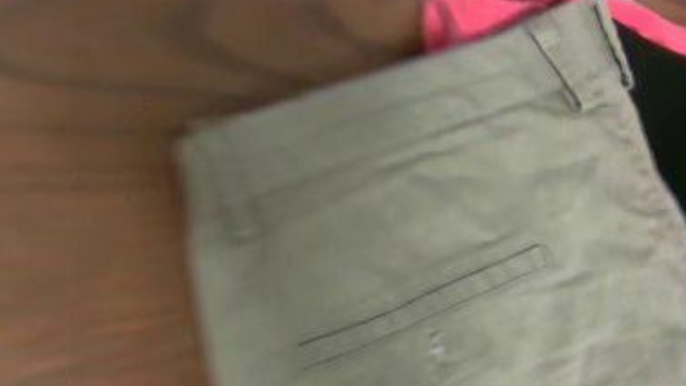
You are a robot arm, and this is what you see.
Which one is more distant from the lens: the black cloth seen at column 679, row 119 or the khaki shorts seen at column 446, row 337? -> the black cloth
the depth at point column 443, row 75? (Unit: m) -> approximately 0.304 m
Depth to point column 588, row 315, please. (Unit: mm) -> approximately 295 mm
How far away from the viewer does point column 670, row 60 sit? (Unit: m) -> approximately 0.368 m
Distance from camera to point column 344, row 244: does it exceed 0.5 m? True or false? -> false
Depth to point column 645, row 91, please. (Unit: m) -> approximately 0.355 m
